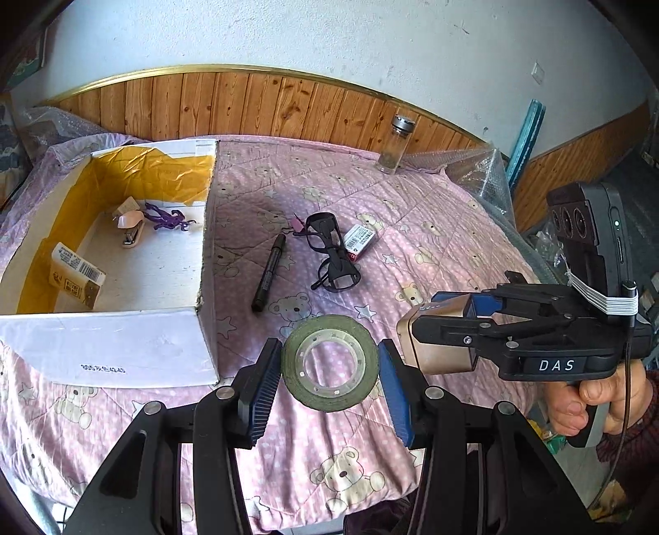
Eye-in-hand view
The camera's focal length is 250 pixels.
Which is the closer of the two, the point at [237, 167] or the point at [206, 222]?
The point at [206, 222].
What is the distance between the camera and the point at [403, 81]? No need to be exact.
0.58 m.
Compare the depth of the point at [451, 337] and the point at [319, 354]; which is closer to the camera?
The point at [451, 337].
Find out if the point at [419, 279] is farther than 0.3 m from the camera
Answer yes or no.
Yes.
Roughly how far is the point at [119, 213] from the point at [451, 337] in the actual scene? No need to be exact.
0.44 m.
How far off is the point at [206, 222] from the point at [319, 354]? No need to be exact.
0.17 m.
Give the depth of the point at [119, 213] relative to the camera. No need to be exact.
0.28 m.
